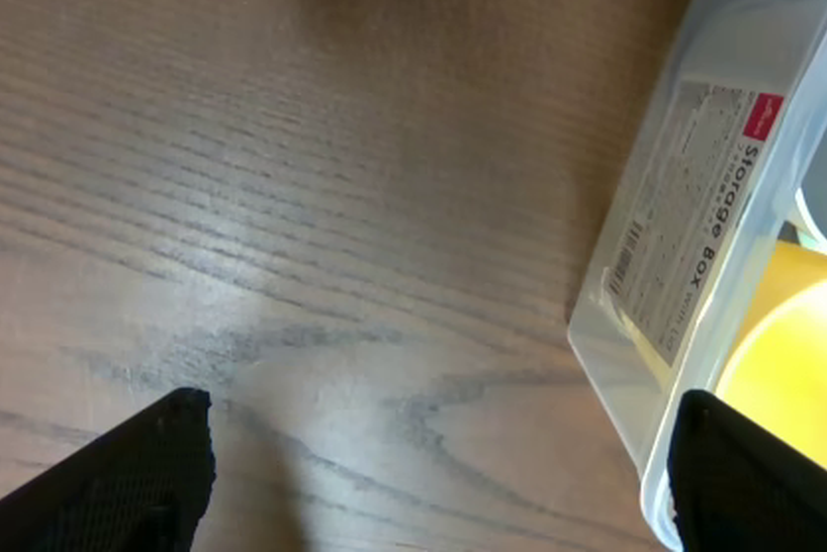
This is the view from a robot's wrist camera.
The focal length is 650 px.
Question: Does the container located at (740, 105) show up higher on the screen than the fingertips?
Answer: yes

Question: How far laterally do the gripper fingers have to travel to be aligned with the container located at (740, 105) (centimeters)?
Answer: 8.7 centimeters to the right

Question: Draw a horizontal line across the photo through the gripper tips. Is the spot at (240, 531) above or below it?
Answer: below

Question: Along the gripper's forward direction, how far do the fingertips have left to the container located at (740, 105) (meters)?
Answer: 0.102 meters

